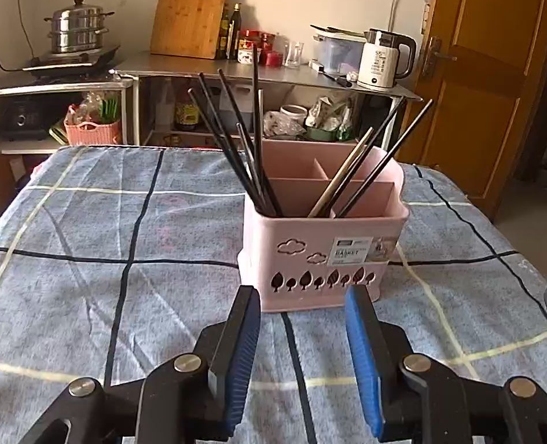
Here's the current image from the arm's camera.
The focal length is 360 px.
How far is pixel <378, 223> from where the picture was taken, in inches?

Somewhere near 12.3 inches.

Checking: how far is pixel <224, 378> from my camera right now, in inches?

Maybe 3.1 inches.

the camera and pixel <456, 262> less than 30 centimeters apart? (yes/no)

no

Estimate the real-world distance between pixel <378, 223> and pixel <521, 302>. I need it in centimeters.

I get 25.4 centimeters.

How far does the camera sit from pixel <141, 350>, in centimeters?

Looks like 28.6 centimeters.

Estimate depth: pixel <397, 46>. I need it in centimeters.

Around 118.8 centimeters.

